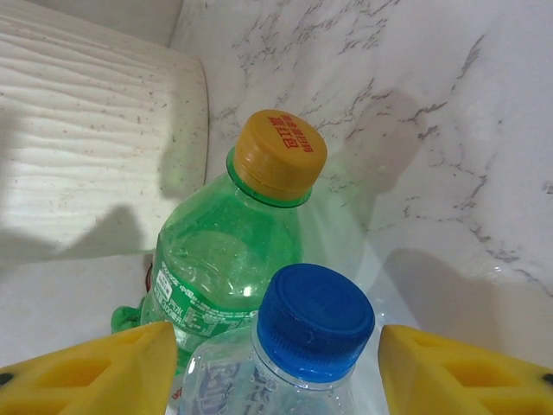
Measured from the camera, the blue-capped bottle at (x=289, y=363) is 8.7 cm away.
The green bottle at (x=225, y=241) and the blue-capped bottle at (x=289, y=363) sit about 5.1 cm from each other.
The span of the blue cap at (x=315, y=320) from edge to edge is 2.9 cm.
Of the blue cap at (x=315, y=320) and the green bottle at (x=225, y=241), the one farther from the camera is the green bottle.
